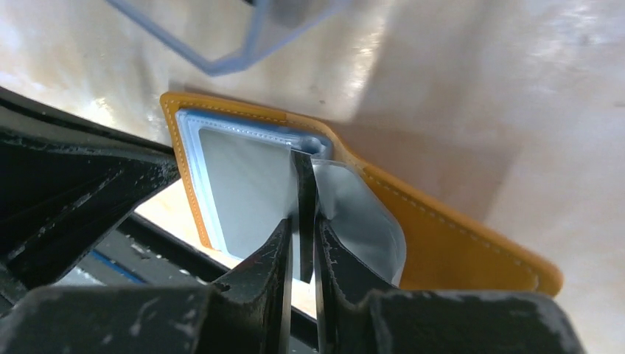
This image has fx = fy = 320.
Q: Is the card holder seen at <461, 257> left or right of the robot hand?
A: right
